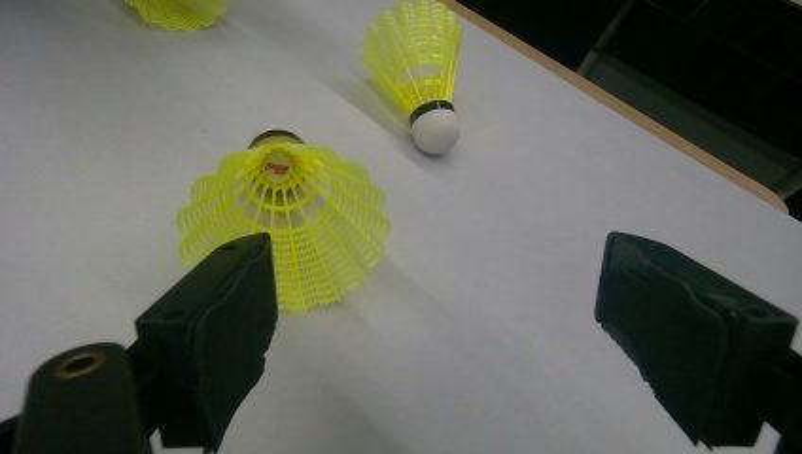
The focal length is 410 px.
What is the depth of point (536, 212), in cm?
23.5
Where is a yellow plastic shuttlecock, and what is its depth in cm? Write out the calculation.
Location: (413, 34)
Edge pixels: (372, 76), (454, 78)
Size in the image = sqrt((454 - 372)^2 + (78 - 76)^2) = 82 px
Physical size ≈ 4.9 cm
Depth = focal length * physical size / size in the image = 410 * 4.9 / 82 = 24.5 cm
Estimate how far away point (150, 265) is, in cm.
14.5
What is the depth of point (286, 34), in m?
0.280
